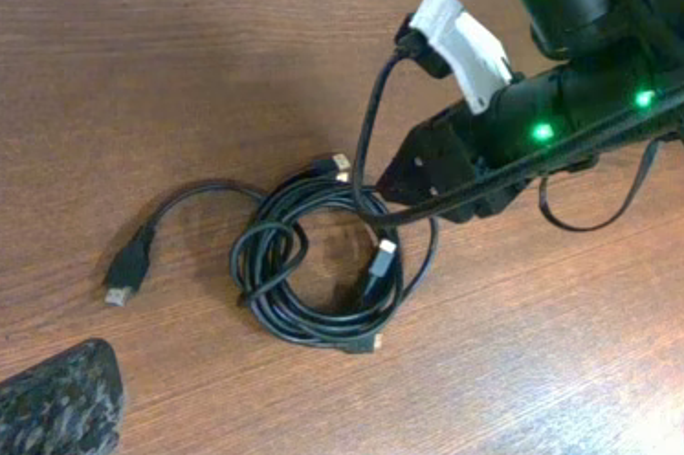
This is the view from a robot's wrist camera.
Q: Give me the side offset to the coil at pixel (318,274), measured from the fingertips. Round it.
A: left by 3 in
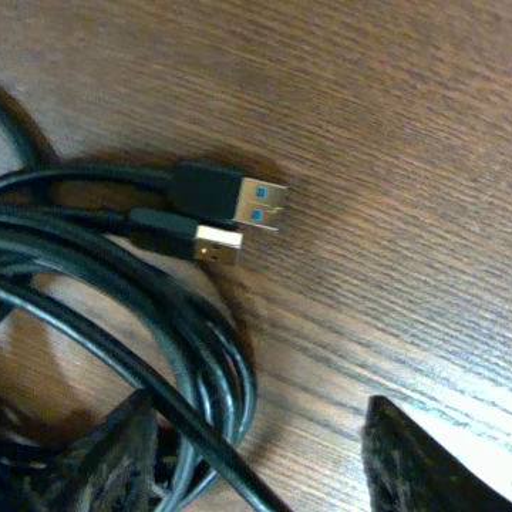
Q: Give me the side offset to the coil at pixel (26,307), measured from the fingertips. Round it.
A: left by 2 in
